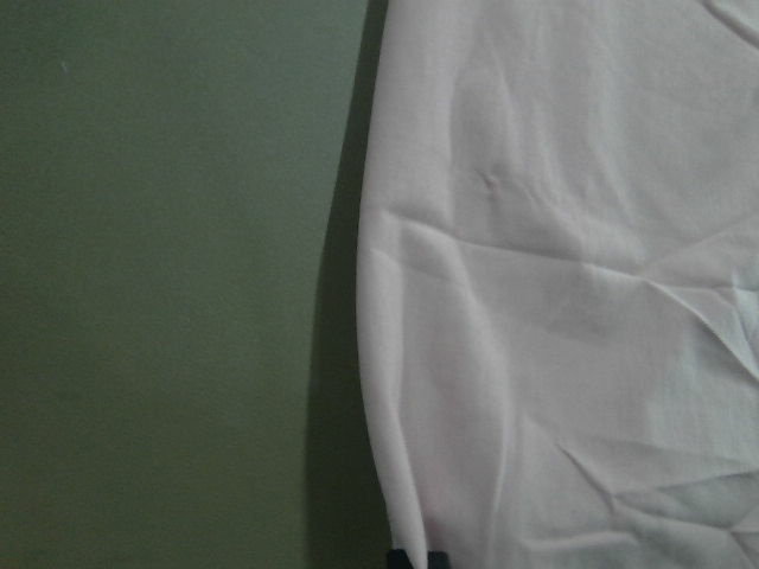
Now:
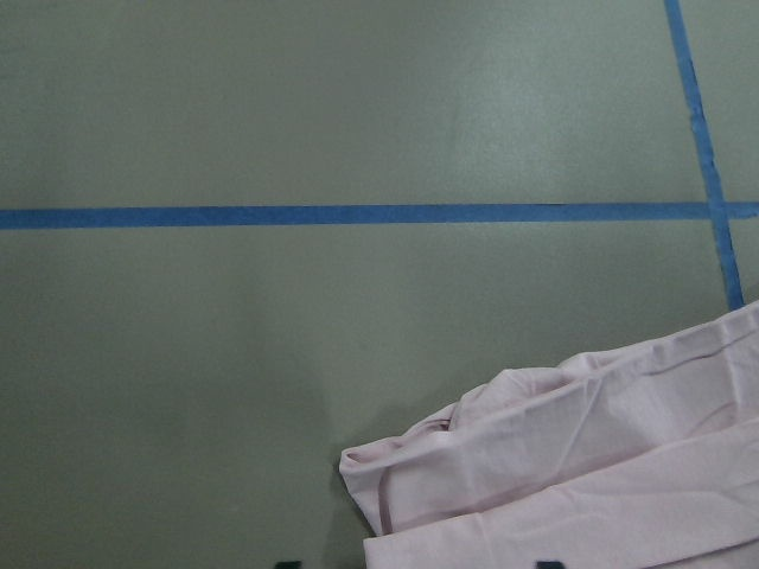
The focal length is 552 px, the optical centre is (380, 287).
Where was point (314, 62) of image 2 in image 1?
out of view
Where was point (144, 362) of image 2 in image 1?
out of view
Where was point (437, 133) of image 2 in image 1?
out of view
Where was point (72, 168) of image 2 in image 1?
out of view
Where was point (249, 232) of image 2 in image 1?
out of view
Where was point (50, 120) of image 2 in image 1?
out of view
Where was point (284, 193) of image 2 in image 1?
out of view
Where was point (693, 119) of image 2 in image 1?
out of view
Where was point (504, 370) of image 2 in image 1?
out of view
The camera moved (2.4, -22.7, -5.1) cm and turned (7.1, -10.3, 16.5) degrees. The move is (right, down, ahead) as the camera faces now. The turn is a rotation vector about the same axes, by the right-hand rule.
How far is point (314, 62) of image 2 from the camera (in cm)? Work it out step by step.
Match in image 1: out of view, so can't triangulate
Estimated depth ≈ 29.7 cm
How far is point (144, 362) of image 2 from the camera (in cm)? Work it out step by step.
Match in image 1: out of view, so can't triangulate
Estimated depth ≈ 25.3 cm
